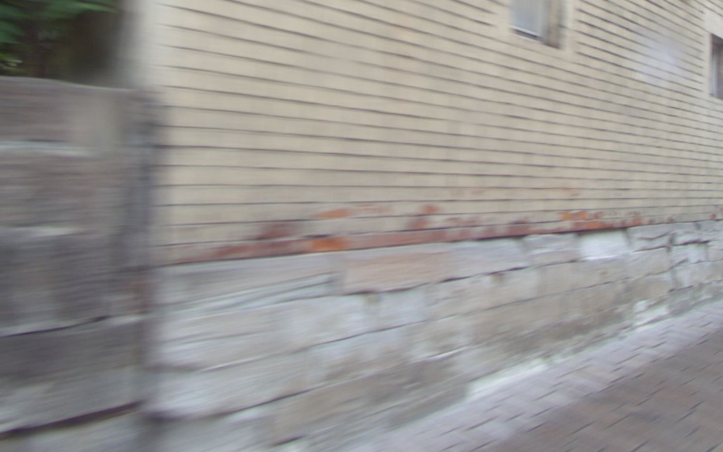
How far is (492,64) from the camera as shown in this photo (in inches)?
151

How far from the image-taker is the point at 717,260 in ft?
21.0

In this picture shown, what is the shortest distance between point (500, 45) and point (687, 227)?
10.5 feet

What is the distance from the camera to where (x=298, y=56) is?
9.58ft

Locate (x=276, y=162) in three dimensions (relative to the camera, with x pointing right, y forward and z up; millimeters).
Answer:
(-383, 2881, 282)

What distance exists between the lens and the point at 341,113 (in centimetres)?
312

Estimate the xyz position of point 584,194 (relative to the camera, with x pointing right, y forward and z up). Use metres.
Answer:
(1.71, 4.67, 0.23)

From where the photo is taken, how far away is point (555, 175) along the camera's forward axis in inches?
172

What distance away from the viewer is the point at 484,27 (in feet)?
12.4

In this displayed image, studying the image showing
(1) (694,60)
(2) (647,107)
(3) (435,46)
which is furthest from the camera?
(1) (694,60)

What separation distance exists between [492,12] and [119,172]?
246 cm

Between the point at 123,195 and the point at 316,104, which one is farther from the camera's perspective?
the point at 316,104

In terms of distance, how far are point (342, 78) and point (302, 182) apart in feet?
1.80

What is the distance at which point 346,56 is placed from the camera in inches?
121

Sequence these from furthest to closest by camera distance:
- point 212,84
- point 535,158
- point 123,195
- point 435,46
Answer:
point 535,158, point 435,46, point 212,84, point 123,195

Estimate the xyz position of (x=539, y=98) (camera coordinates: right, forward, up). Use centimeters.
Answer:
(124, 419, 85)

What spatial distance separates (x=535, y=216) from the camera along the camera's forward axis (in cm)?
426

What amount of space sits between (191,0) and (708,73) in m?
5.62

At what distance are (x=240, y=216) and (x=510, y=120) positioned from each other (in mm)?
2027

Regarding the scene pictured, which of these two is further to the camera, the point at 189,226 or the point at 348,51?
the point at 348,51

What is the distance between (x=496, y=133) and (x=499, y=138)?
0.14 ft

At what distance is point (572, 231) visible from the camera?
4600mm

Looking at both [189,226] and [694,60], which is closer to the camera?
[189,226]
